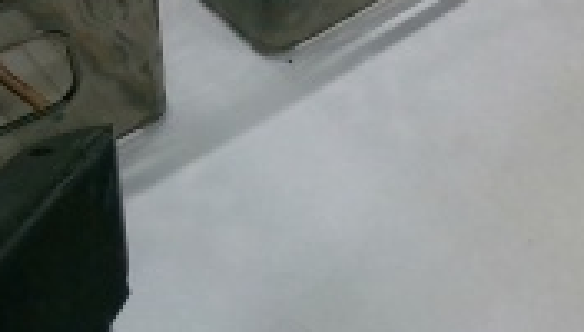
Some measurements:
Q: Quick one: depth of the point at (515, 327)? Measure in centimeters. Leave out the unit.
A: 22.6
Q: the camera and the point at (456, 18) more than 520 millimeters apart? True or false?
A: false
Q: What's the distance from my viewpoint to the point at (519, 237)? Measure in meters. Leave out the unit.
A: 0.246
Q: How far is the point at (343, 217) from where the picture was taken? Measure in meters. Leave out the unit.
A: 0.248
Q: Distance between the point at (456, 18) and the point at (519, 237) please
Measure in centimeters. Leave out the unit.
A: 11.4
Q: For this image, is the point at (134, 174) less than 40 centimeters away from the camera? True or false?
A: true
